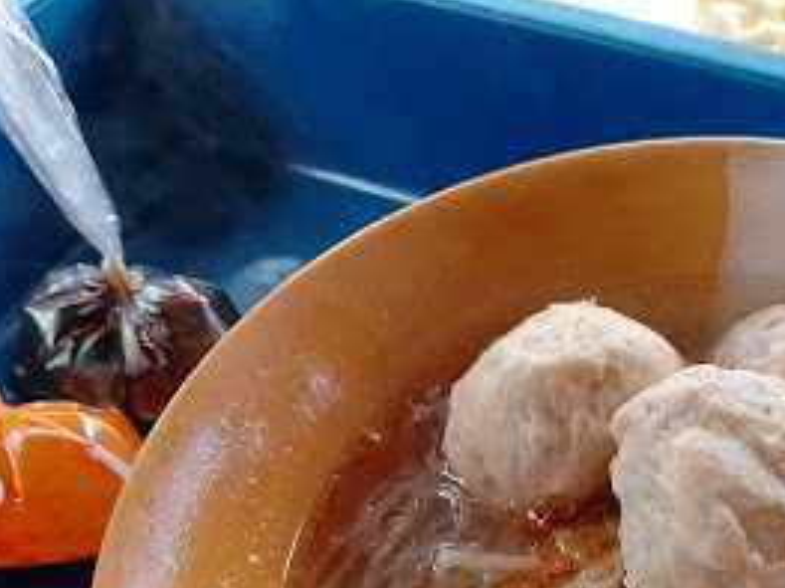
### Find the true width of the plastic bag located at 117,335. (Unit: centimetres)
4 centimetres wide.

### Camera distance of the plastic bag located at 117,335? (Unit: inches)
About 19 inches from the camera.

